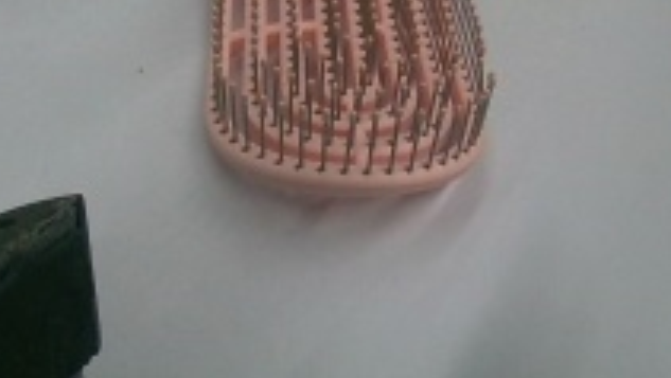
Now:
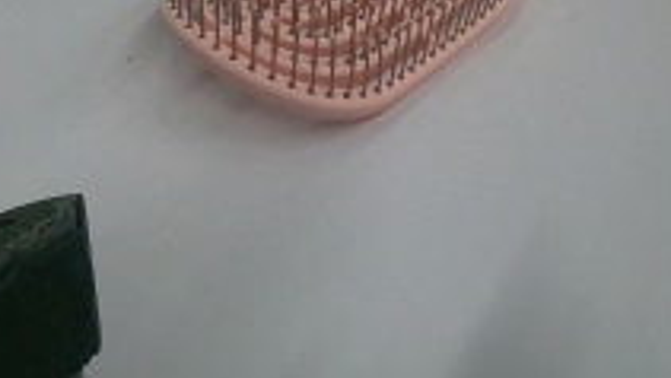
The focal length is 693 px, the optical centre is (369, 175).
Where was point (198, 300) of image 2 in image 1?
[211, 313]
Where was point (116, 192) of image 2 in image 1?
[128, 204]
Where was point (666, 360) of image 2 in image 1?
out of view
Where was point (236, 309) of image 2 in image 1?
[249, 322]
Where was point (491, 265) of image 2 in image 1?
[503, 278]
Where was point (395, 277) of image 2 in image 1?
[408, 290]
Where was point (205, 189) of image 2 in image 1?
[217, 200]
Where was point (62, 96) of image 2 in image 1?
[74, 107]
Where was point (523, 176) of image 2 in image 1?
[534, 188]
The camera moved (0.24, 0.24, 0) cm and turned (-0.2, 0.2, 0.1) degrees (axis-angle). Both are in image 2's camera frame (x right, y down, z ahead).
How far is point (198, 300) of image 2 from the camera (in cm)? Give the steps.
Match in image 1: (211, 313)
Lens distortion: small
Corrected for the turn = (211, 313) rotated by (0.2, -0.2, -0.1) degrees = (209, 311)
Parallax in x = 209 − 198 = 11 px
Pixels from centre = 209 − 369 = -160 px
Depth = (focal length × move right − pixels from centre × move ahead) ÷ parallax = (693 × 0.24 − (-160) × 0) ÷ 11 = (166.32 − 0) ÷ 11 = 166.32 ÷ 11 = 15.1 cm
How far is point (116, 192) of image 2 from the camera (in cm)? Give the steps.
Match in image 1: (128, 204)
Lens distortion: small
Corrected for the turn = (128, 204) rotated by (0.2, -0.2, -0.1) degrees = (125, 202)
Parallax in y = 202 − 192 = 10 px
Pixels from centre = 202 − 175 = 27 px
Depth = (focal length × move down − pixels from centre × move ahead) ÷ parallax = (693 × 0.24 − 27 × 0) ÷ 10 = (166.32 − 0) ÷ 10 = 166.32 ÷ 10 = 16.6 cm
